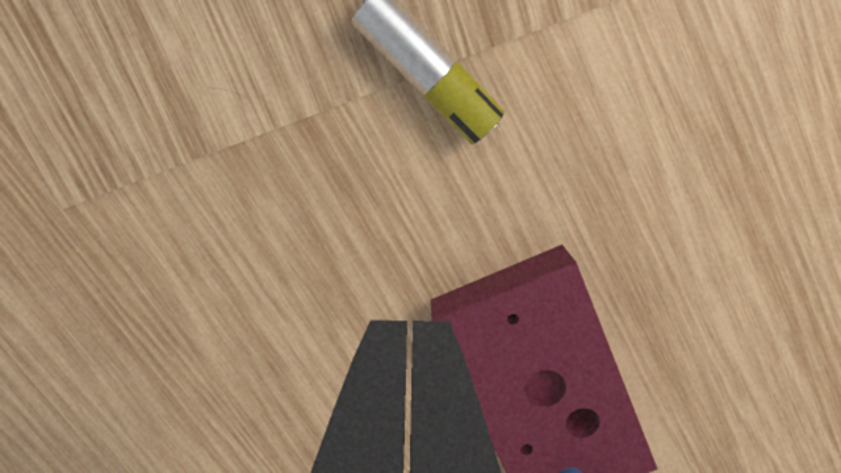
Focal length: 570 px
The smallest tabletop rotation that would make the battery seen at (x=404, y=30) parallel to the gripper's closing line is 43 degrees.
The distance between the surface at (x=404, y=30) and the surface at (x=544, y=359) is 0.14 m.
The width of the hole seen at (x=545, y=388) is 0.02 m.
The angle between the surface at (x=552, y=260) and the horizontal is 90 degrees.
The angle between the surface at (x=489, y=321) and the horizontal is 0 degrees.
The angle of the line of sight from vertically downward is 17 degrees.
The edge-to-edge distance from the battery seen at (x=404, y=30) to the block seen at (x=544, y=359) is 0.06 m.
